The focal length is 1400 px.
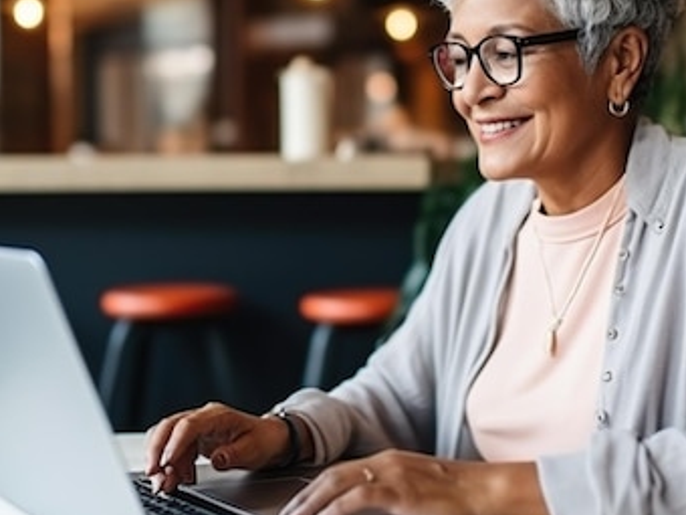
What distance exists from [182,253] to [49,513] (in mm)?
2778

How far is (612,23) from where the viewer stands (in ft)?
4.69

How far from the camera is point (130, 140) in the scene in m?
10.6

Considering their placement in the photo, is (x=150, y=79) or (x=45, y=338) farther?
(x=150, y=79)

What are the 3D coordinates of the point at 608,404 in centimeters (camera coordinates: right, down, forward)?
(26, 14, 138)

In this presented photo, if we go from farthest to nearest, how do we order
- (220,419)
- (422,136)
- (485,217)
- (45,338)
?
(422,136) > (485,217) > (220,419) > (45,338)

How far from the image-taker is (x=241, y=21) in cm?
952

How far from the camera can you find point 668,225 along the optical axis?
4.54 feet

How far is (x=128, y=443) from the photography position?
5.20 ft

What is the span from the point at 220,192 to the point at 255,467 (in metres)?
2.49

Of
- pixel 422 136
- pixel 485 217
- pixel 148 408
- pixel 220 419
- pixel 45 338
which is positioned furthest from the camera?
pixel 422 136

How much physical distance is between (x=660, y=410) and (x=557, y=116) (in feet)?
1.05

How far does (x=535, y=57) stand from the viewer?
1.42 meters

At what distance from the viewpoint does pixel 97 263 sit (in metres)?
4.00

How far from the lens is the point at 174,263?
396cm

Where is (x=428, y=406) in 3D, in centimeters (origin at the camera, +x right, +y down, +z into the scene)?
(10, 18, 166)

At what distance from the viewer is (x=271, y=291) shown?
12.8ft

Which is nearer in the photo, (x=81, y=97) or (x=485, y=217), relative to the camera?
(x=485, y=217)

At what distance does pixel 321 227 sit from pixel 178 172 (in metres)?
0.49

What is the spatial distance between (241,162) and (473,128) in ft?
6.62

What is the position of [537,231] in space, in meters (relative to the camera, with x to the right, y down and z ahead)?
(0.22, -0.03, 1.58)

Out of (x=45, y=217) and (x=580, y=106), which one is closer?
(x=580, y=106)

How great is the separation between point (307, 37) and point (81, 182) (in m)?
6.04
